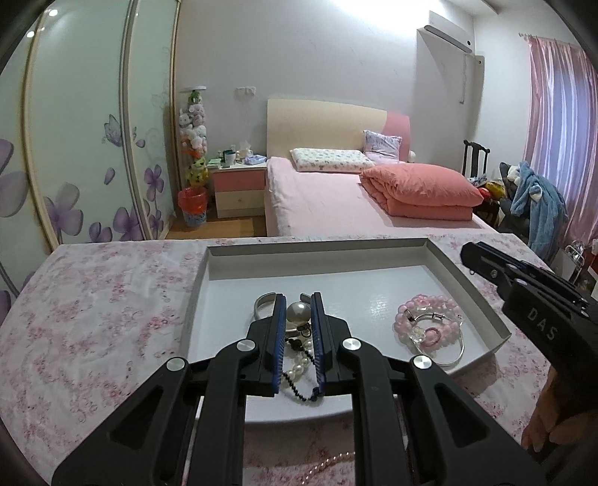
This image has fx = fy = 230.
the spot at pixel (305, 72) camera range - 66.4in.
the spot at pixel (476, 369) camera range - 6.4in.
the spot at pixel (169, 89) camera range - 57.5in.
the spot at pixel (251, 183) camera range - 72.4in.
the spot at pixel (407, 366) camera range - 2.6in.
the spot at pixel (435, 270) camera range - 11.7in.
